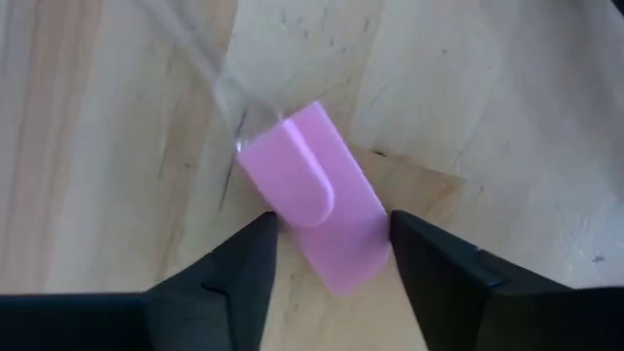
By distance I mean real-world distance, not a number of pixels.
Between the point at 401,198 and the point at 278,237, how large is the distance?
0.138 ft

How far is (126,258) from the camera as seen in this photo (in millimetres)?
108

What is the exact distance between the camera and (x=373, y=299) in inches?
4.22

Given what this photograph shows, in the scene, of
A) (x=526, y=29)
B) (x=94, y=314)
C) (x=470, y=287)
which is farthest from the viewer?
(x=526, y=29)

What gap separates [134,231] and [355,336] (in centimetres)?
8.4

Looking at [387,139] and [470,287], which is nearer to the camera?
[470,287]

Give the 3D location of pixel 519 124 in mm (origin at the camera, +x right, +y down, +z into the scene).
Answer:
(66, -16, 99)

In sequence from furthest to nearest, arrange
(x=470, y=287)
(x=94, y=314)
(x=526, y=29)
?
(x=526, y=29) → (x=470, y=287) → (x=94, y=314)

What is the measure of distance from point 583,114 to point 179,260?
139 mm

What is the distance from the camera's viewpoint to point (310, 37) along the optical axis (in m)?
0.098

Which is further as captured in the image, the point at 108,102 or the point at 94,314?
the point at 108,102

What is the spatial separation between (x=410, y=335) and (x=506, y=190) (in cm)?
5.8

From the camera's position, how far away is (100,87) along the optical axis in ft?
0.336

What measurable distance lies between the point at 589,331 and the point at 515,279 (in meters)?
0.022

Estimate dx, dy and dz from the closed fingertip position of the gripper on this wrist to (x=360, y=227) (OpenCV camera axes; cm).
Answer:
(0.5, -0.2, -1.1)

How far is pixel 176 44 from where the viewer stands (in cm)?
10.0

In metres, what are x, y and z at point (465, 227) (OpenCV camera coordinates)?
(0.051, 0.017, 0.103)

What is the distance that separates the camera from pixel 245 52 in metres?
0.100

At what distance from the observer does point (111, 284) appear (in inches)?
4.32

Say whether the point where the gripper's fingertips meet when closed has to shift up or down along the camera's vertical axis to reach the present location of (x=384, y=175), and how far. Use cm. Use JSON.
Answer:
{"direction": "up", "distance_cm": 1.8}

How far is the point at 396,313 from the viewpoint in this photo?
107mm

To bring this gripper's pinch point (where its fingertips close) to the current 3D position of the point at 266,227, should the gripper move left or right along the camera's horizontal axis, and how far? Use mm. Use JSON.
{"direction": "left", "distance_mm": 23}

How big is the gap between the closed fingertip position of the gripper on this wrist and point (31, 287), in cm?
11.1

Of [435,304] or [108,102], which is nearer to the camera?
[435,304]

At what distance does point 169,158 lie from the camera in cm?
10.4

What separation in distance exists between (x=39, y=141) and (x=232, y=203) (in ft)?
0.223

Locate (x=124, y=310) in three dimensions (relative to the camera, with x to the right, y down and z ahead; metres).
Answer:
(-0.020, 0.015, 0.034)
